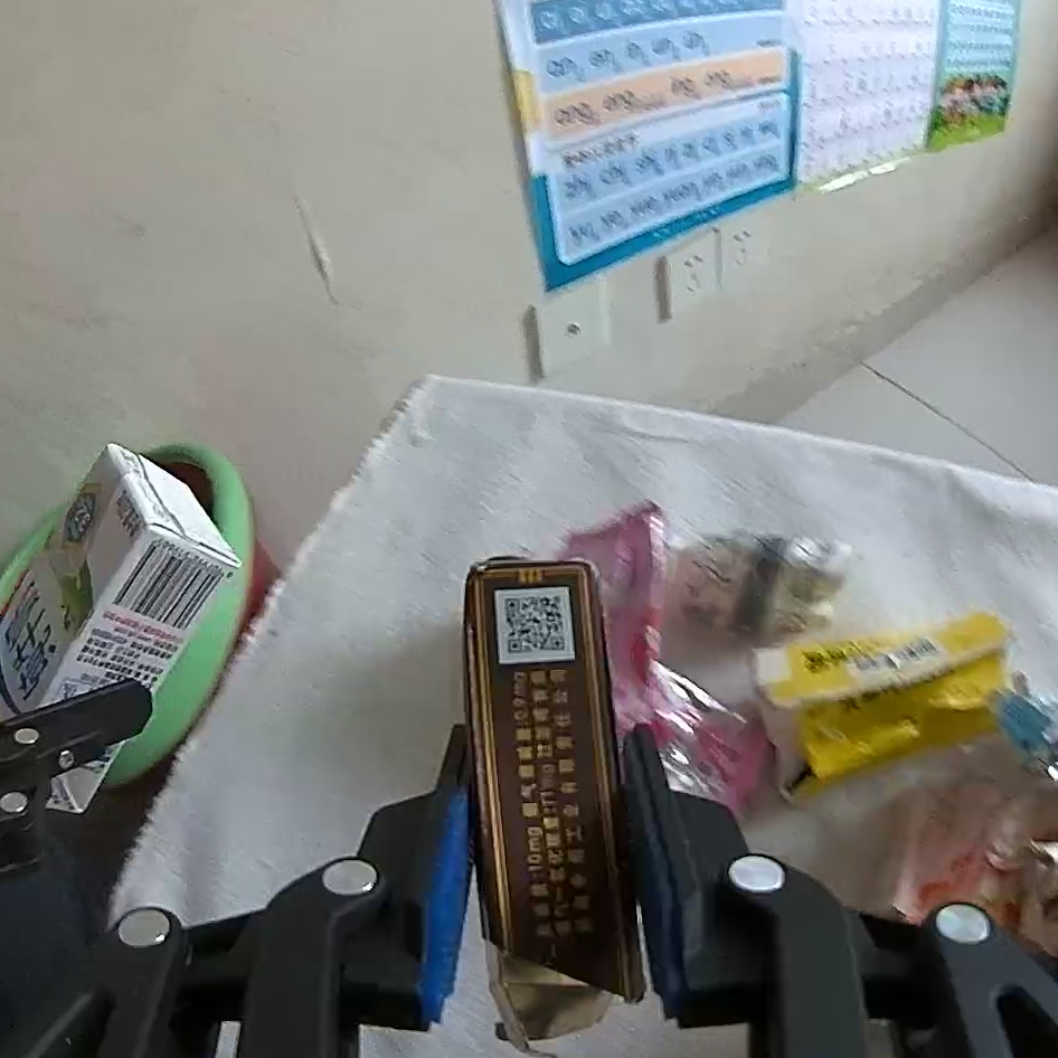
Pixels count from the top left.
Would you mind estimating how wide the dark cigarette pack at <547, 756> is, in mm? 23
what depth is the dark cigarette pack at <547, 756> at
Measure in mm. 105
